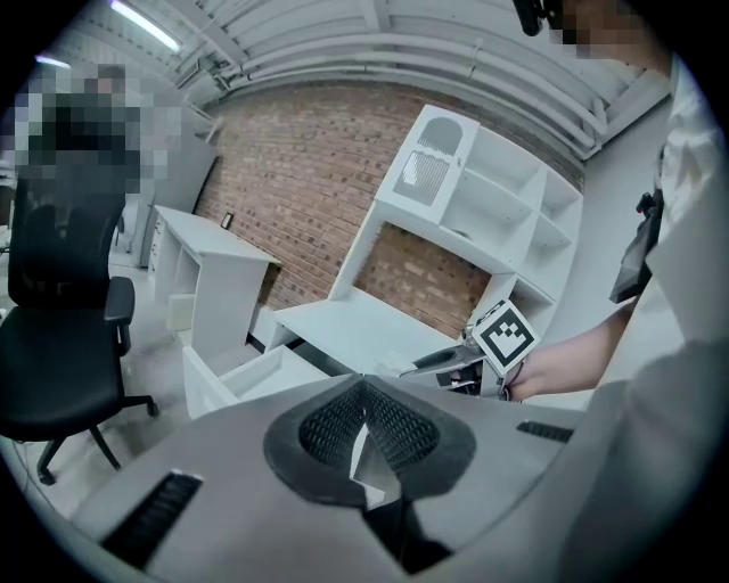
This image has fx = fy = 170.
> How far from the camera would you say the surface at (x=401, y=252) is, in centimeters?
101.2cm
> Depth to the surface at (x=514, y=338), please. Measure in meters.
0.161m
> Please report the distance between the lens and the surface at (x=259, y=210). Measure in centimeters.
122.9cm
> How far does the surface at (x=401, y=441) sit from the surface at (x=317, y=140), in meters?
1.675m
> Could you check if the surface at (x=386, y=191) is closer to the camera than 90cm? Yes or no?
yes
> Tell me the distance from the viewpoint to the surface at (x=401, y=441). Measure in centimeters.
6.4cm
